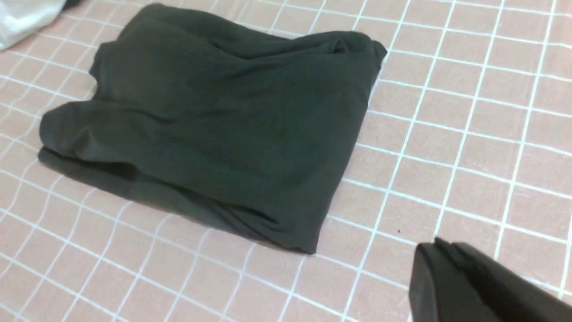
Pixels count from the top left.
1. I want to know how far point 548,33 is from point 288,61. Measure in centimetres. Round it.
26cm
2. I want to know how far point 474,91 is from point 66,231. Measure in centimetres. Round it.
44cm
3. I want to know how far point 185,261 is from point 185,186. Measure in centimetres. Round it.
7cm
